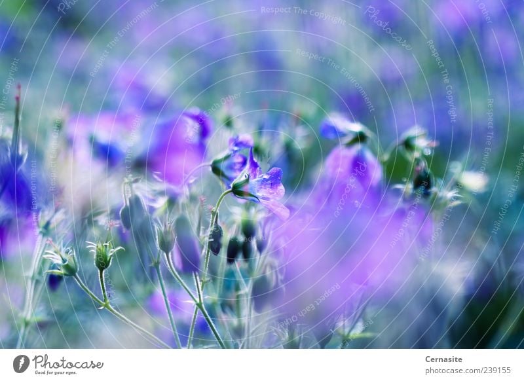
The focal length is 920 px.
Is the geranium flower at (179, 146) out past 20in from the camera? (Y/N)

N

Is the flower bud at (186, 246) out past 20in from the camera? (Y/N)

N

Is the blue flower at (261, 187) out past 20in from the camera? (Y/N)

N

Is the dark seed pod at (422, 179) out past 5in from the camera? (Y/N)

Y

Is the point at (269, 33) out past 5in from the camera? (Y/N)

Y

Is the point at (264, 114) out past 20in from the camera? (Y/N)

N

